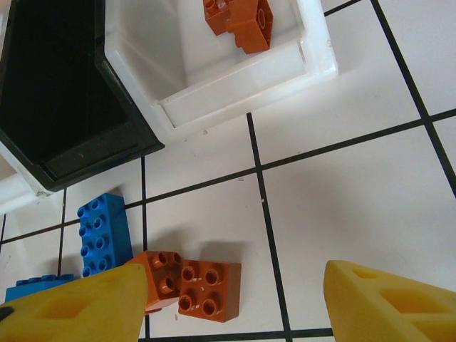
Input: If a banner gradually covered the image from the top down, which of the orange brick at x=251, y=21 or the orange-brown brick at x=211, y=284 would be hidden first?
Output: The orange brick
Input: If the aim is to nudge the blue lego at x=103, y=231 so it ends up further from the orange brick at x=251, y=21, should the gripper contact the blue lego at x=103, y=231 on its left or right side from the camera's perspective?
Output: Right
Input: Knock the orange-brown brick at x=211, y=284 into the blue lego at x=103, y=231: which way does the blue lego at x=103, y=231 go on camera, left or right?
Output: Left
